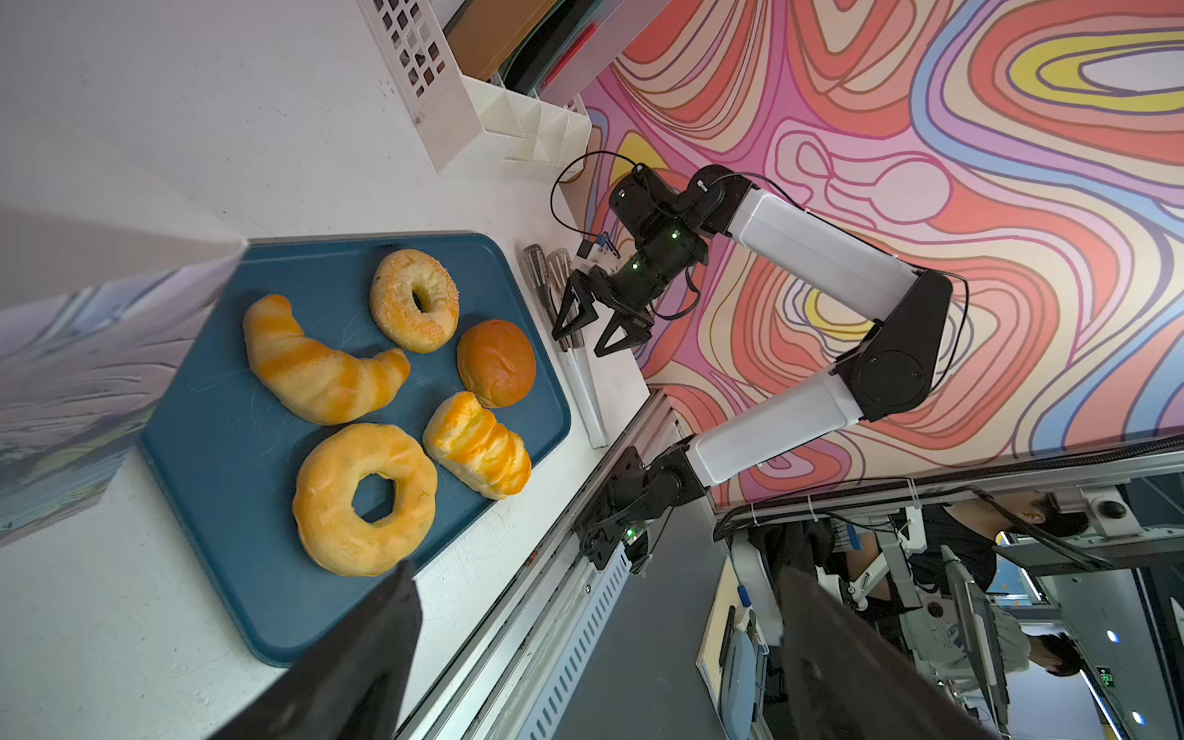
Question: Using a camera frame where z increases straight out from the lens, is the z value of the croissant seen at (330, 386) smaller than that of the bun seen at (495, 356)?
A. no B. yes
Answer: B

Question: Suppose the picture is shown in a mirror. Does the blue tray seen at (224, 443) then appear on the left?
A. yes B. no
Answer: B

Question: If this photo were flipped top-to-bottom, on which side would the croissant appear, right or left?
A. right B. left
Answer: B

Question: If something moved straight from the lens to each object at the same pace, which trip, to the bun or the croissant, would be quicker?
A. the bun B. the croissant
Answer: B

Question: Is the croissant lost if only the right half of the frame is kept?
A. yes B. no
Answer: A

